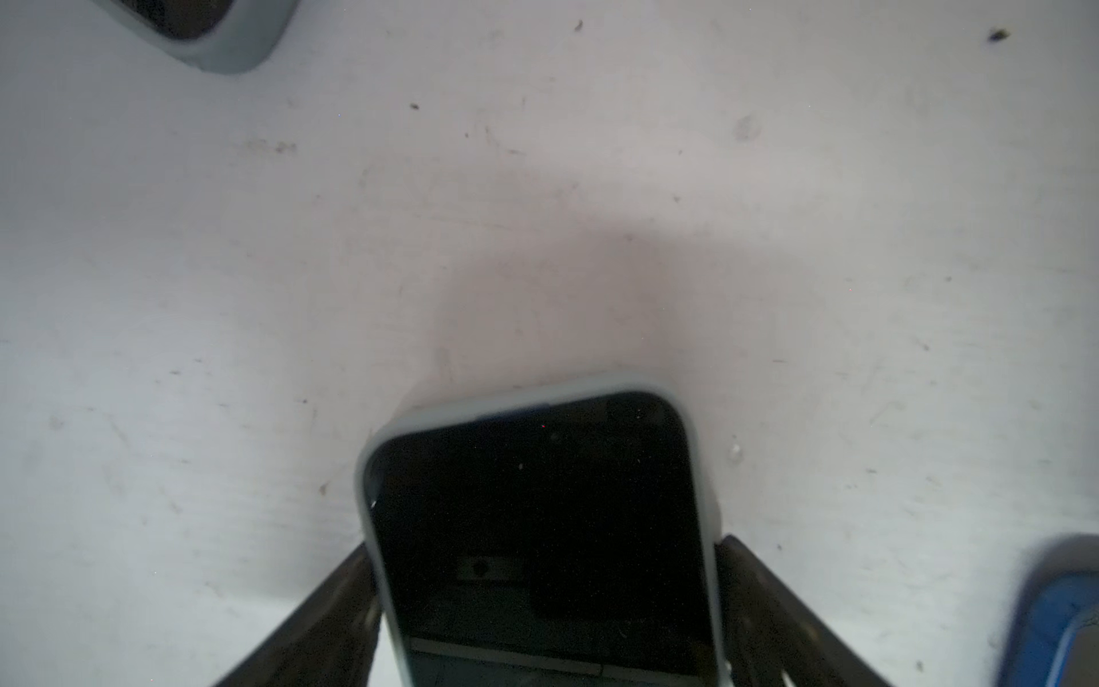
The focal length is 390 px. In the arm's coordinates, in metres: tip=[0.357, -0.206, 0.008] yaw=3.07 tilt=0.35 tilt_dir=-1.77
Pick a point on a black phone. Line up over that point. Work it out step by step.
Black phone: pixel (541, 522)
Where the gripper would land: (547, 554)
Offset right in the image ~ -0.002 m
Offset up in the image ~ 0.015 m
Image right, in the arm's axes = (cos(yaw), sin(yaw)) = (cos(3.07), sin(3.07)) = (-0.997, 0.072)
Image up, in the arm's axes = (-sin(yaw), cos(yaw)) = (-0.072, -0.997)
Move = offset right * image right + offset up * image up = -0.002 * (-0.997, 0.072) + 0.015 * (-0.072, -0.997) = (0.001, -0.015) m
New position = tip + move = (0.357, -0.206) + (0.001, -0.015) = (0.358, -0.221) m
Length of the move = sqrt(0.001**2 + (-0.015)**2) = 0.015 m
Already lined up (within 0.02 m)? 0.015 < 0.02, so yes
